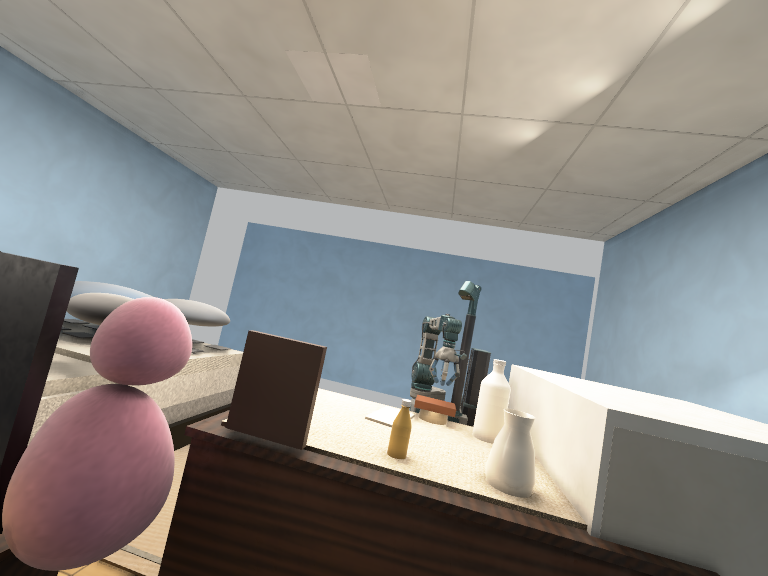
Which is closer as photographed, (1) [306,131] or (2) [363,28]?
(2) [363,28]

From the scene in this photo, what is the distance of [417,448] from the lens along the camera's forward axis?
1.13m

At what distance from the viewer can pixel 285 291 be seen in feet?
21.71

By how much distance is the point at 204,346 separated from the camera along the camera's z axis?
322.8 cm

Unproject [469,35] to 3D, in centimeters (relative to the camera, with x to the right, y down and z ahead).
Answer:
(41.0, -121.1, 162.1)

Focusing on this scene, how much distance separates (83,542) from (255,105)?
8.939 ft

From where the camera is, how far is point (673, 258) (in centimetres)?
268.1

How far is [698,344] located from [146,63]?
13.874 feet

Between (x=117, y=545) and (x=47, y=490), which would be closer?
(x=47, y=490)

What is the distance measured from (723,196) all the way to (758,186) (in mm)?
264

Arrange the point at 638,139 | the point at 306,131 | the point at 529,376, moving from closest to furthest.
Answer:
1. the point at 529,376
2. the point at 638,139
3. the point at 306,131

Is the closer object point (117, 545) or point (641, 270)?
point (117, 545)

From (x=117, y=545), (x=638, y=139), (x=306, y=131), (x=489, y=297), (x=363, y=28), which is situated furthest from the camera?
(x=489, y=297)

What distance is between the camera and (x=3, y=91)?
2.55 m

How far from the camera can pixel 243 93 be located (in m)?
2.47

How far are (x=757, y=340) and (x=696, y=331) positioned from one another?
45.9cm

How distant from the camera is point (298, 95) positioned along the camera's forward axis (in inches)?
93.07

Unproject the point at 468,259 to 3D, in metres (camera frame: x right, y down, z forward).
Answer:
(1.531, -0.516, 6.121)

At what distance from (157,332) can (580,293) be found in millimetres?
6259

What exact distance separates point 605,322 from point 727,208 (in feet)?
5.38

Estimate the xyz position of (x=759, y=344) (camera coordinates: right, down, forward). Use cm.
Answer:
(203.7, 30.7, 183.3)

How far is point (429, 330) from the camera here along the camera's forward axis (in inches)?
72.54

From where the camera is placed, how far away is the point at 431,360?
183.1 cm
